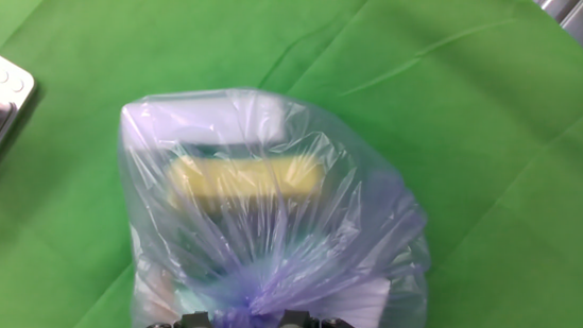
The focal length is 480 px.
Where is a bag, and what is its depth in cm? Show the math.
Pixel: (277, 217)
Endpoints: (128, 205), (424, 226)
Span in the image = √((424 − 128)² + (226 − 205)²) = 297 px
Physical span ≈ 18.3 cm
Distance from the camera = focal length × physical span / span in the image = 480 × 18.3 / 297 = 29.6 cm
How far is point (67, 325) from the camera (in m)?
0.36
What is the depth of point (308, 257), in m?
0.27
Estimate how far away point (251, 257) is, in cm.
27.1
